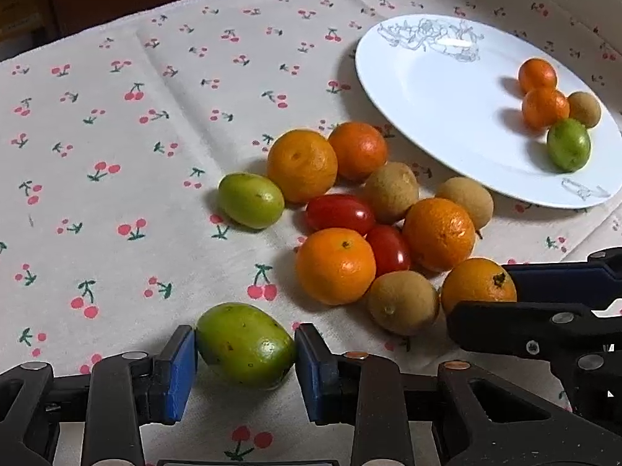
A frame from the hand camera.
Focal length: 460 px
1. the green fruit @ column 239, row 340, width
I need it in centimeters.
The green fruit @ column 239, row 340 measures 3.4 cm across.
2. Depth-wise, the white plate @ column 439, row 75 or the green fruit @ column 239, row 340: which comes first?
In this photo, of the white plate @ column 439, row 75 and the green fruit @ column 239, row 340, the one closer to the camera is the green fruit.
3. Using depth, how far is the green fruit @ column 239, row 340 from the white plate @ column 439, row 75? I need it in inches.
Measured in 3D, the distance from the green fruit @ column 239, row 340 to the white plate @ column 439, row 75 is 9.8 in.
